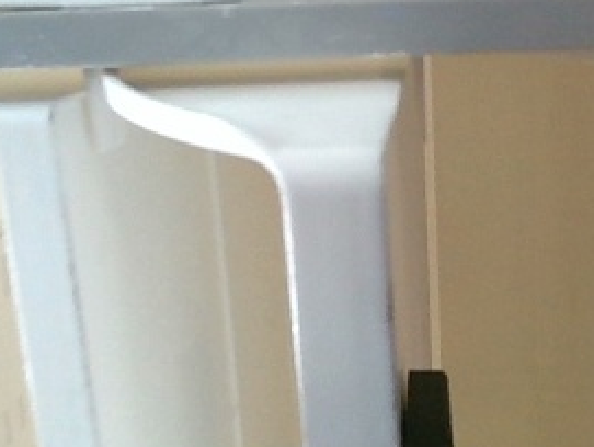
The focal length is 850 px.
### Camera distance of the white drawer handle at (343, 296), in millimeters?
The camera is 113 millimeters from the white drawer handle at (343, 296).

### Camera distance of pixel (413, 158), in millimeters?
The camera is 162 millimeters from pixel (413, 158).

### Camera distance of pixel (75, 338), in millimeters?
The camera is 178 millimeters from pixel (75, 338).

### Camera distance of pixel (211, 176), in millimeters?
The camera is 241 millimeters from pixel (211, 176).

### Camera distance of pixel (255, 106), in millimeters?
The camera is 139 millimeters from pixel (255, 106).

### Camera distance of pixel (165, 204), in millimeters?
The camera is 216 millimeters from pixel (165, 204).

